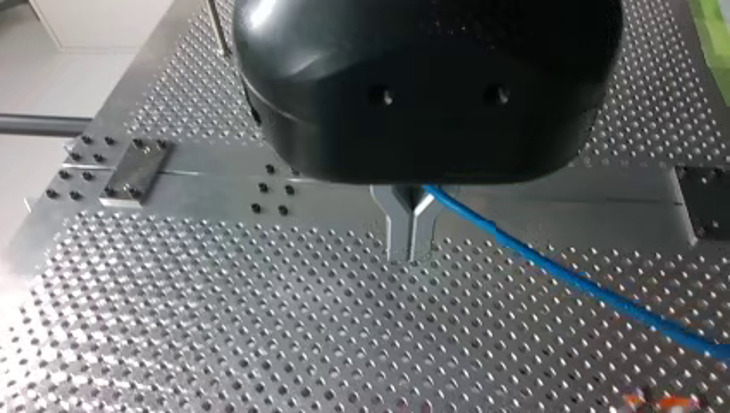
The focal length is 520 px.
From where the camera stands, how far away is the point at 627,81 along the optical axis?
26.25 inches

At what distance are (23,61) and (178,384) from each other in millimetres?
2024

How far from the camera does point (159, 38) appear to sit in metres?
0.789

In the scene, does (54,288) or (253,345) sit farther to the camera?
(54,288)

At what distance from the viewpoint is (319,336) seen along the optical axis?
0.471 meters

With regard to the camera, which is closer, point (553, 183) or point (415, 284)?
point (415, 284)

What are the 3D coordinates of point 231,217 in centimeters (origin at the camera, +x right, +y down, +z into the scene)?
(-15.0, -0.6, 56.2)

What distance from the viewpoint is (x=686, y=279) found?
487 millimetres

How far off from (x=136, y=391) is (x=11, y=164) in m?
1.551

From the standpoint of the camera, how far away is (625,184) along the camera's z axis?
1.842ft

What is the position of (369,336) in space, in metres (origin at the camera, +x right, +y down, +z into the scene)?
(-0.002, 0.102, 0.468)

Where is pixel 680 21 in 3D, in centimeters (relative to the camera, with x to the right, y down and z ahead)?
(43.9, -28.6, 74.2)

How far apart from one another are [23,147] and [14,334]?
4.828 ft

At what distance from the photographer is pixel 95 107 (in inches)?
69.47

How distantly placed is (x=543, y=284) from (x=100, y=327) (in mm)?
414

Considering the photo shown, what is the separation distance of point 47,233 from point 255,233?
0.744 ft

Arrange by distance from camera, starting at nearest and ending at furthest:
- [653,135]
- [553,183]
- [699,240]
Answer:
[699,240] < [553,183] < [653,135]

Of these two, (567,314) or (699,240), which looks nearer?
(567,314)

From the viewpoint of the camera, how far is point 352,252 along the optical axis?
0.526m

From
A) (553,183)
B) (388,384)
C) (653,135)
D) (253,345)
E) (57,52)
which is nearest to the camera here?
(388,384)

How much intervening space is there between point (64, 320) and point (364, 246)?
0.957 feet

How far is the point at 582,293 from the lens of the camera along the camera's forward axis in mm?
483

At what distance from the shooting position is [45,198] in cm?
59.4
